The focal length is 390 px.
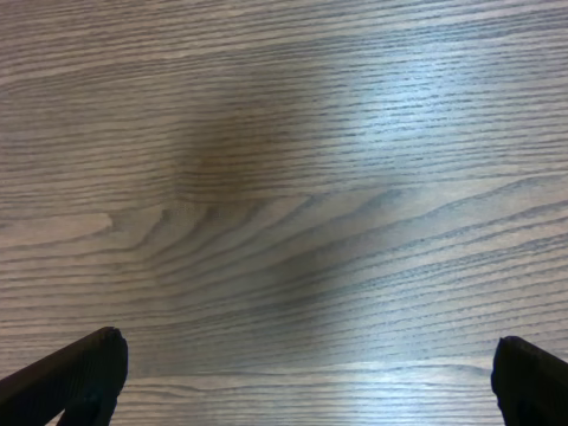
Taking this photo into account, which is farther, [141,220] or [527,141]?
[141,220]

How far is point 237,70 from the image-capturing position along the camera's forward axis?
8.99 inches

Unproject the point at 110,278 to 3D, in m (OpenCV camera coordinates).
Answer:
(-0.117, 0.045, 0.268)

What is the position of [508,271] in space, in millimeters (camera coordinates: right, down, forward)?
(144, 38, 235)

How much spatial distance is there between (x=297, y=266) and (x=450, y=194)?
0.348 ft

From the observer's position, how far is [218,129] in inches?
9.34

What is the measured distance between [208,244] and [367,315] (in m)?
0.115

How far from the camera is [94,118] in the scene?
0.245 m

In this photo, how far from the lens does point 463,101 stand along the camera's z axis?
21.6cm

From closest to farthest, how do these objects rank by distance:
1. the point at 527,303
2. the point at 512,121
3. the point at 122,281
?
the point at 512,121 → the point at 527,303 → the point at 122,281

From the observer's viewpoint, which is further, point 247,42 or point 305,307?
point 305,307

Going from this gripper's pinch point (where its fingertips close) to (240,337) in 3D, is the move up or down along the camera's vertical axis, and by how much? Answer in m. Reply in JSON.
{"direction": "down", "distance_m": 0.052}

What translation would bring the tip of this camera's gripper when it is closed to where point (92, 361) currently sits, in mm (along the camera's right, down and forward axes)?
(-47, -2, -10)

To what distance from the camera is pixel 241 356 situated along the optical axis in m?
0.270

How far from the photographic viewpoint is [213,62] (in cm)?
22.9

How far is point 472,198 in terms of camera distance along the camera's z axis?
0.746 feet

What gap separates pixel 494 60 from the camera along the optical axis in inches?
8.25

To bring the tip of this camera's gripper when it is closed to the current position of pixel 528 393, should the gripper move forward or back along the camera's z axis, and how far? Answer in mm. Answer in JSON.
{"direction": "back", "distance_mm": 18}

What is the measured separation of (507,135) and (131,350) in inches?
11.25

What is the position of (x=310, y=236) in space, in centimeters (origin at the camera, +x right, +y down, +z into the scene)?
(1.7, 1.5, 24.5)

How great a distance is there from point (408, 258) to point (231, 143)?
5.22 inches

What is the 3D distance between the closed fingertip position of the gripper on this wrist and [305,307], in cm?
16.4

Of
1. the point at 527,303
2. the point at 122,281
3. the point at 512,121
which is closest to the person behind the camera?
the point at 512,121

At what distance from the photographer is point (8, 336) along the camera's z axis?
11.35 inches

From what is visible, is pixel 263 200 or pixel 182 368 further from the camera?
pixel 182 368

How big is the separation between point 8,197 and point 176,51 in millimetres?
148

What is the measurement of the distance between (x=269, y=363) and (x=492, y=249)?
168 mm
